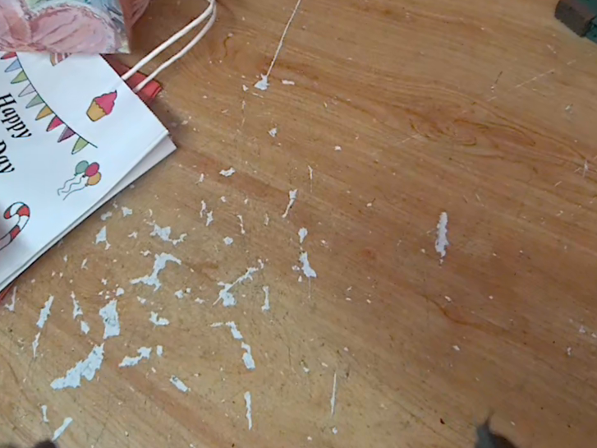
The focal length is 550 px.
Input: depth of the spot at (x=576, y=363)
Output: Approximately 332 mm.
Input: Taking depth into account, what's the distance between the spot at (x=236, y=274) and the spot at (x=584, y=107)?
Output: ~264 mm
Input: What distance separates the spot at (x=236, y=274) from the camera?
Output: 374 mm, roughly.
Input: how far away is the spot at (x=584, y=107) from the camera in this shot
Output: Around 388 mm.
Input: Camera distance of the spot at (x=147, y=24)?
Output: It's about 466 mm away.
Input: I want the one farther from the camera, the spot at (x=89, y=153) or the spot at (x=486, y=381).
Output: The spot at (x=89, y=153) lies farther out.
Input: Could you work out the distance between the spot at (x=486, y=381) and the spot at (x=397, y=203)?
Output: Somewhere around 114 mm.
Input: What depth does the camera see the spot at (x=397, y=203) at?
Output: I'd estimate 378 mm.
